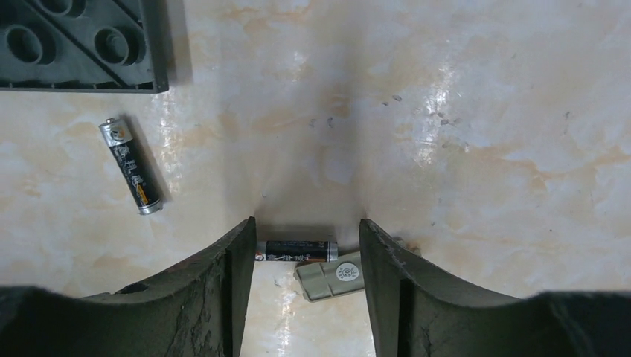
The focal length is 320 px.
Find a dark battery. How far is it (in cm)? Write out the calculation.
Position in the image: (126, 149)
Endpoints: (111, 119), (155, 211)
Size in the image = sqrt((155 - 111)^2 + (211 - 119)^2) = 102 px
Real size: about 4.2 cm
Depth = focal length * real size / size in the image = 320 * 4.2 / 102 = 13.2 cm
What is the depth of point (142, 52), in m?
0.118
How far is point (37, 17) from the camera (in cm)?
11.4
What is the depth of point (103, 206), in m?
0.153
